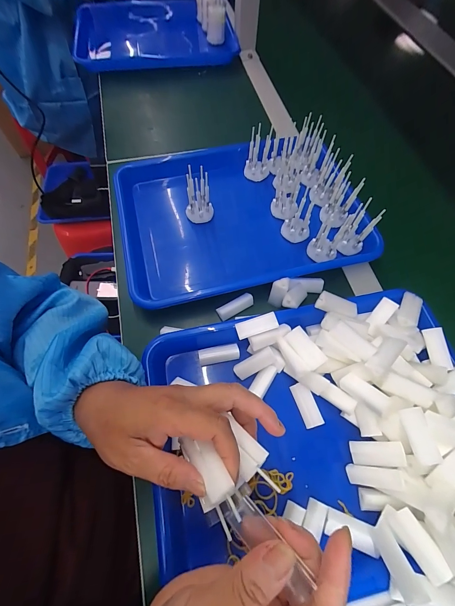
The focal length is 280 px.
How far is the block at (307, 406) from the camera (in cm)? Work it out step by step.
Endpoints: (297, 382), (316, 427)
Physical size ≈ 5.1 cm
Size in the image = sqrt((316 - 297)^2 + (427 - 382)^2) = 49 px
Depth = focal length * physical size / size in the image = 280 * 5.1 / 49 = 29.1 cm
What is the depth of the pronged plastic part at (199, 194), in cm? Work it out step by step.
Endpoints: (200, 166), (200, 224)
Physical size ≈ 7.8 cm
Size in the image = 224 - 166 = 58 px
Depth = focal length * physical size / size in the image = 280 * 7.8 / 58 = 37.7 cm
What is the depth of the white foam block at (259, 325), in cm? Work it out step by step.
Endpoints: (236, 333), (277, 319)
Physical size ≈ 4.6 cm
Size in the image = sqrt((277 - 236)^2 + (333 - 319)^2) = 43 px
Depth = focal length * physical size / size in the image = 280 * 4.6 / 43 = 30.0 cm
